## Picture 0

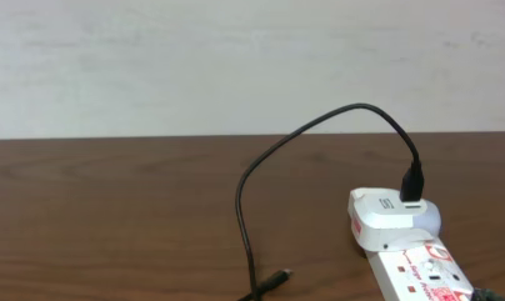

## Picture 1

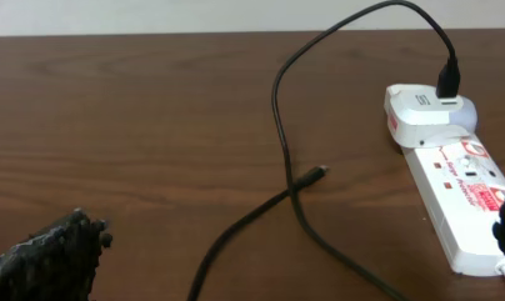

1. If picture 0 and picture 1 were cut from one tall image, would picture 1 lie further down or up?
down
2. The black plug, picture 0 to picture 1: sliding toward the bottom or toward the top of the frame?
toward the top
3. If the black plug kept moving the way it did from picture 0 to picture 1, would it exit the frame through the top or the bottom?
the top
